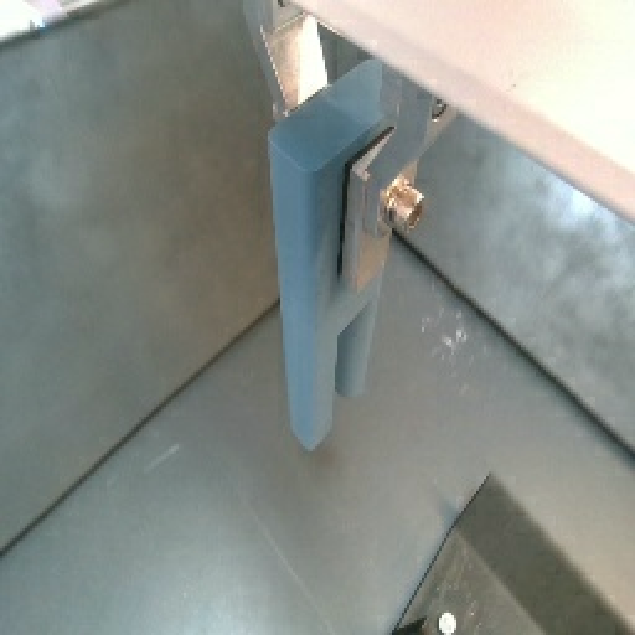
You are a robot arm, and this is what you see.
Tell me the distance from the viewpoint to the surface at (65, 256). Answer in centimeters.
About 26.9 centimeters
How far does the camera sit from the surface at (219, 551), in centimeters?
About 27.5 centimeters
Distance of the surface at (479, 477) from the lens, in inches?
About 12.3 inches
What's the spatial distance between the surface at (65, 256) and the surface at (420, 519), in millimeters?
About 295 millimeters
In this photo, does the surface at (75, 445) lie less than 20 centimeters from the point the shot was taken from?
Nope
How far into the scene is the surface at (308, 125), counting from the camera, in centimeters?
About 12.5 centimeters
